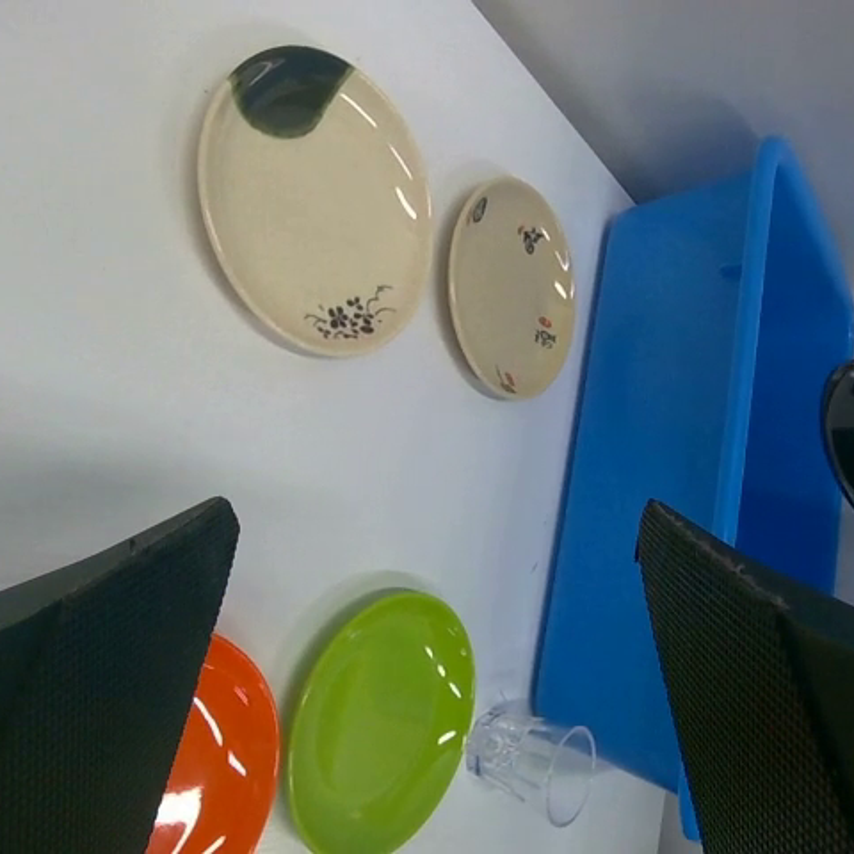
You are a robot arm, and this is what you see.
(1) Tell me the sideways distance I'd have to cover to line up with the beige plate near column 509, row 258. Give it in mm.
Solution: For the beige plate near column 509, row 258: 38 millimeters to the right.
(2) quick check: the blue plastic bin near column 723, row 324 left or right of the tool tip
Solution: Right!
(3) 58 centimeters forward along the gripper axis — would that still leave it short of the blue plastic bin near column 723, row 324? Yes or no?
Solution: no
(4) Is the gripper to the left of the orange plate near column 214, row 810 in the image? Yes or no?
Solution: no
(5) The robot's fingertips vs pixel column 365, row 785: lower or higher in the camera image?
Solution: In the camera image, the robot's fingertips appear higher than pixel column 365, row 785.
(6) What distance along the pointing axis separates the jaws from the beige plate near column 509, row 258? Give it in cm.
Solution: About 32.8 centimeters.
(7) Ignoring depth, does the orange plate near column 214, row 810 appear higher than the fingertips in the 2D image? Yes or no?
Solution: No.
